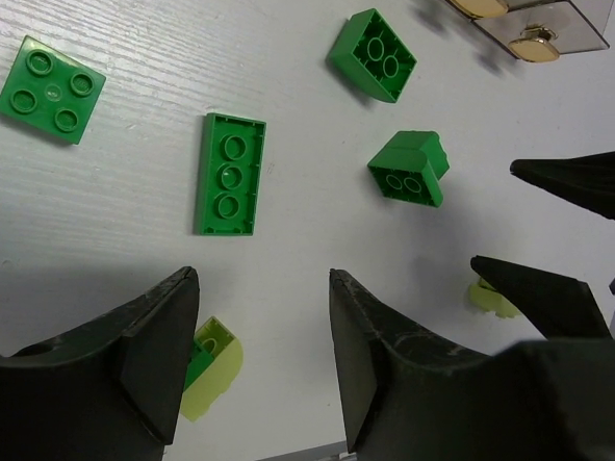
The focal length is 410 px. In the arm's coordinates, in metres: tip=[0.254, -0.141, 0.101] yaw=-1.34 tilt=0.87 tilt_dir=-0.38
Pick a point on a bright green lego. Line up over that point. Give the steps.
Bright green lego: at (50, 93)
Spot straight below the gripper: (175, 234)
Gap right in the picture ≈ -0.056 m
Gap up in the picture ≈ 0.068 m
Picture right, in the arm's axes = (cos(yaw), sin(yaw)) = (cos(-1.34), sin(-1.34)) = (0.229, -0.973)
Picture up, in the arm's axes = (-sin(yaw), cos(yaw)) = (0.973, 0.229)
Move = gap right * picture right + gap up * picture up = -0.056 * (0.229, -0.973) + 0.068 * (0.973, 0.229) = (0.053, 0.070) m
Target = tip + move = (0.254, -0.141) + (0.053, 0.070) = (0.307, -0.071) m
Length of the move = sqrt(0.053^2 + 0.070^2) = 0.088 m
Lined up before moving (within 0.02 m)? 0.088 >= 0.02, so no
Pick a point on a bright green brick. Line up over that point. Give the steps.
Bright green brick: at (233, 139)
Spot straight below the gripper: (175, 234)
Gap right in the picture ≈ 0.032 m
Gap up in the picture ≈ 0.050 m
Picture right, in the arm's axes = (cos(yaw), sin(yaw)) = (cos(-1.34), sin(-1.34)) = (0.229, -0.973)
Picture up, in the arm's axes = (-sin(yaw), cos(yaw)) = (0.973, 0.229)
Move = gap right * picture right + gap up * picture up = 0.032 * (0.229, -0.973) + 0.050 * (0.973, 0.229) = (0.056, -0.020) m
Target = tip + move = (0.254, -0.141) + (0.056, -0.020) = (0.310, -0.161) m
Length of the move = sqrt(0.056^2 + (-0.020)^2) = 0.059 m
Lined up before moving (within 0.02 m)? 0.059 >= 0.02, so no
